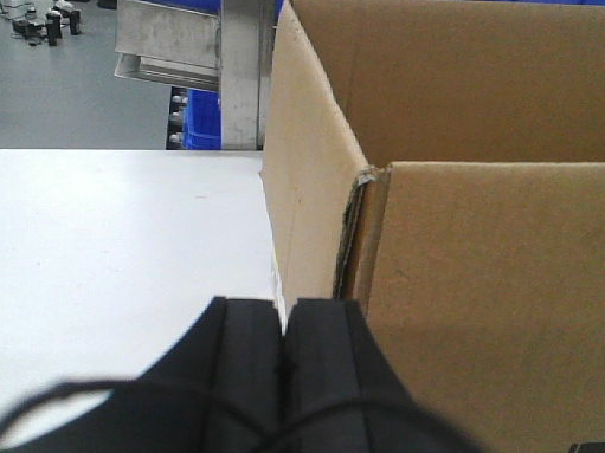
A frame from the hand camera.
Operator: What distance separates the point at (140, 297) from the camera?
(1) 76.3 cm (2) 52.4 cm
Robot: 2
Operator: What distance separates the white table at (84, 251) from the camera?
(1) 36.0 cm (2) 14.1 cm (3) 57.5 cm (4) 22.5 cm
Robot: 3
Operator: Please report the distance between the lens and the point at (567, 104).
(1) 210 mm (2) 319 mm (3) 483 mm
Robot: 3
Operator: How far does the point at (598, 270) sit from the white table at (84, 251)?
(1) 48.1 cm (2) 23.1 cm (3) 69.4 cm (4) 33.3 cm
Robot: 1
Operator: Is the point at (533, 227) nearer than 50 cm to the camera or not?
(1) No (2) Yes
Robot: 2
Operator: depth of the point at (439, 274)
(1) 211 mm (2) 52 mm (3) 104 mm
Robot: 1
